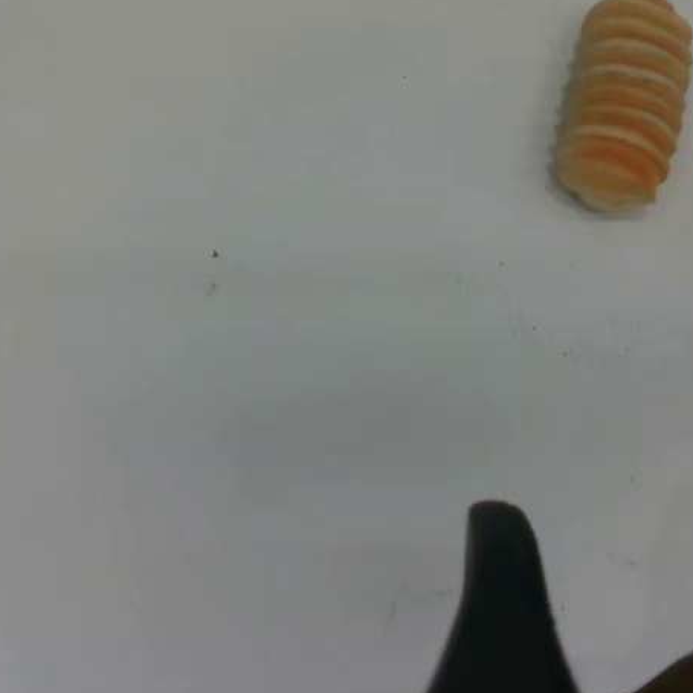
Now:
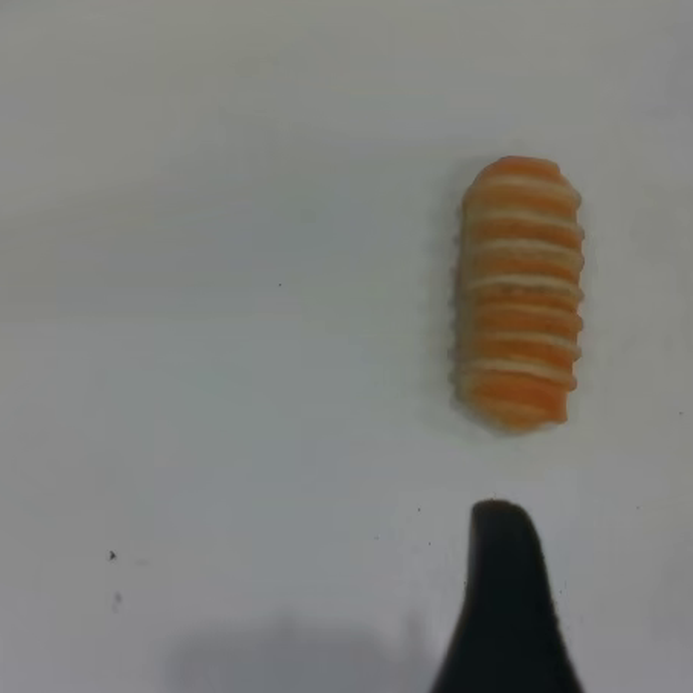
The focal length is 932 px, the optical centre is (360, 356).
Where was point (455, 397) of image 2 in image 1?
[551, 184]
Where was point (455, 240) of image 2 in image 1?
[569, 63]
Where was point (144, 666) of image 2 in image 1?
[226, 349]
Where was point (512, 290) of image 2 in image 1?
[619, 77]
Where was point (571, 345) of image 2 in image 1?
[671, 134]
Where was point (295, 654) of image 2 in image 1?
[367, 362]
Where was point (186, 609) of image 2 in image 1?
[273, 312]
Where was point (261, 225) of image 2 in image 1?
[393, 31]
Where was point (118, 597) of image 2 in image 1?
[213, 292]
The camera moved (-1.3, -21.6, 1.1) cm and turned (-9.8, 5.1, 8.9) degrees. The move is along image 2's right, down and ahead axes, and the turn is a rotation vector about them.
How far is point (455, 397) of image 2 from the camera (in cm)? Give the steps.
Same point in image 1: (551, 184)
Lens distortion: small
Without the rotation = (551, 184) rotated by (9.8, -5.1, -8.9) degrees = (431, -7)
Parallax in y = -7 - 397 = -404 px
Pixels from centre = -7 - 356 = -363 px
Depth = (focal length * move down - pixels from centre * move ahead) / parallax = (932 * (-21.6) - (-363) * 1.1) / (-404) = (-20131.2 - (-399.3)) / (-404) = -19731.9 / (-404) = 48.8 cm
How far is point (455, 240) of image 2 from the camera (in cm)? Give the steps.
Same point in image 1: (569, 63)
Lens distortion: small
Without the rotation = (569, 63) rotated by (9.8, -5.1, -8.9) degrees = (433, -143)
Parallax in y = -143 - 240 = -383 px
Pixels from centre = -143 - 356 = -499 px
Depth = (focal length * move down - pixels from centre * move ahead) / parallax = (932 * (-21.6) - (-499) * 1.1) / (-383) = (-20131.2 - (-548.9)) / (-383) = -19582.3 / (-383) = 51.1 cm
